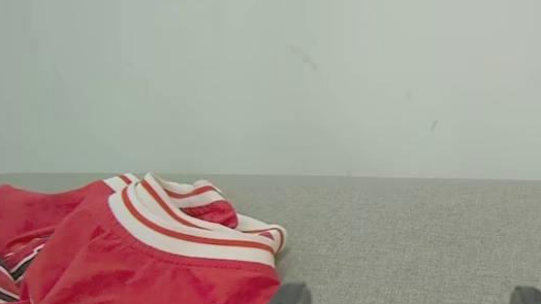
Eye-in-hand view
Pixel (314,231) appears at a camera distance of 36 centimetres.
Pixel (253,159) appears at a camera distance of 75 centimetres.
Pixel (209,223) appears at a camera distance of 31 centimetres.
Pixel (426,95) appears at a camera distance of 63 centimetres.
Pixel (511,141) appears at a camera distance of 60 centimetres.
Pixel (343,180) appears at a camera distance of 47 centimetres.
